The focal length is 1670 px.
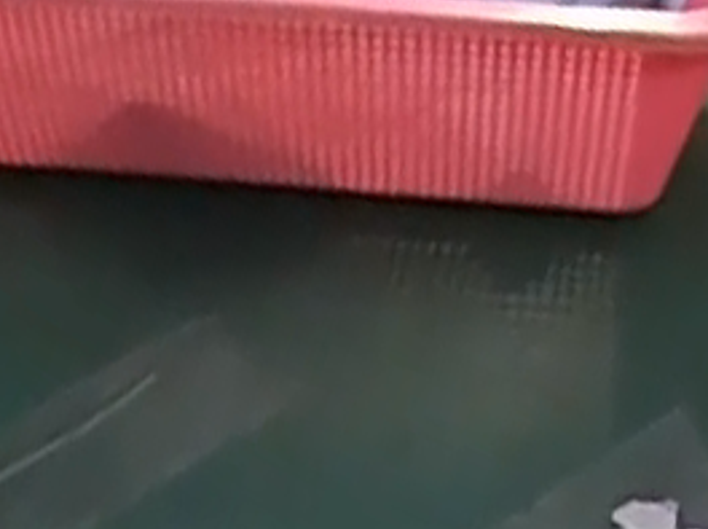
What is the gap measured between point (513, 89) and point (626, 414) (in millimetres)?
90

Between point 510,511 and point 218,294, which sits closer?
point 510,511

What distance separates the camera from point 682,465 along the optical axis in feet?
1.337

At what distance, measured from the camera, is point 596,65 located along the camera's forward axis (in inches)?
17.03

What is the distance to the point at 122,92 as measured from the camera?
471 millimetres

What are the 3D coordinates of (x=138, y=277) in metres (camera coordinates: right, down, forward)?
(-0.060, 0.004, 0.464)

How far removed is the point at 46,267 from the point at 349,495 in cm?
13.0

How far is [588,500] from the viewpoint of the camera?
1.314 feet

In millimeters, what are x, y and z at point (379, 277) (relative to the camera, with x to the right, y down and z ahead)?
(7, 4, 466)

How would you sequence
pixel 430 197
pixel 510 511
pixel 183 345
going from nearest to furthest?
pixel 510 511 → pixel 183 345 → pixel 430 197

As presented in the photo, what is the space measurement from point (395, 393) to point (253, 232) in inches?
3.16

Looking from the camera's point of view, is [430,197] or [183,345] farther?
[430,197]

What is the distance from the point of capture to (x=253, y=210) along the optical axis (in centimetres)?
49.2

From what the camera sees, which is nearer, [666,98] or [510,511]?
[510,511]

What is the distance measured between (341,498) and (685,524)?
0.262 feet

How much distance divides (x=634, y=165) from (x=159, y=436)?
0.154m

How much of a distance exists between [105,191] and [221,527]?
0.150 metres

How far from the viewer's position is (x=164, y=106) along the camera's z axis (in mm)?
473

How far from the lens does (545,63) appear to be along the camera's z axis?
1.421 ft

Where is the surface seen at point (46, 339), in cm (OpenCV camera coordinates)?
(-8.3, 2.0, 45.1)

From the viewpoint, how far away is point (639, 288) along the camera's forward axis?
0.467m

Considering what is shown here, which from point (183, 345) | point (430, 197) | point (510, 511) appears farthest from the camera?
point (430, 197)

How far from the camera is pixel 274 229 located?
48.4 centimetres
